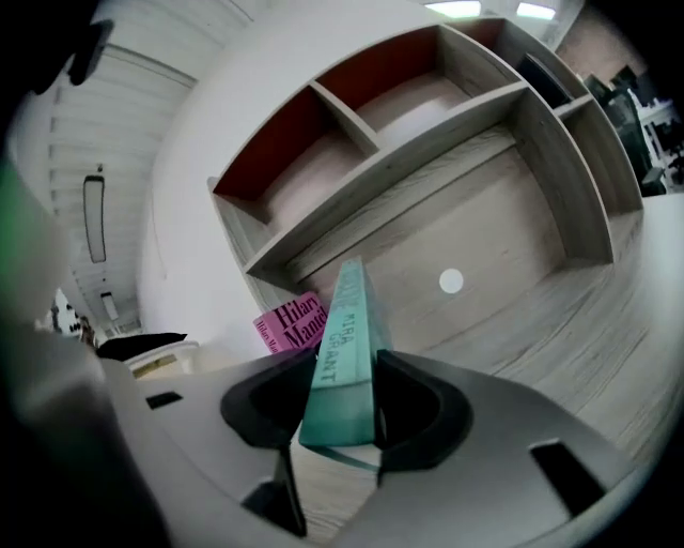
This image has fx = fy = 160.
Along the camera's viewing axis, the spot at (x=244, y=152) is 24.6 centimeters out.
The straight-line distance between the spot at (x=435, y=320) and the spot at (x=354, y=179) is 30.8 centimeters.
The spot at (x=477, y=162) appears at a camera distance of 22.6 centimeters.
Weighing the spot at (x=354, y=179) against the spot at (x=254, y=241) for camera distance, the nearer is the spot at (x=354, y=179).
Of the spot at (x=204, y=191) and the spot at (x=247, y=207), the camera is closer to the spot at (x=247, y=207).
